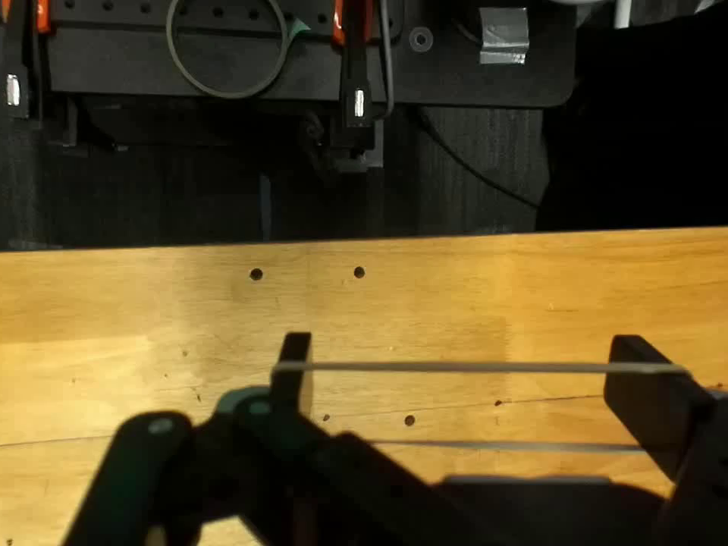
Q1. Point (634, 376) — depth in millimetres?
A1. 146 millimeters.

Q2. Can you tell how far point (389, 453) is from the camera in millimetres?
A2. 471 millimeters.

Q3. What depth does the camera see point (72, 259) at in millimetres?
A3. 413 millimeters.

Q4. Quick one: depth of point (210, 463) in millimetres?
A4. 109 millimeters.

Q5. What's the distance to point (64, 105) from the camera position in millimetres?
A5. 449 millimeters.

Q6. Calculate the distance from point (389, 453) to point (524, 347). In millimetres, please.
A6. 147 millimeters.

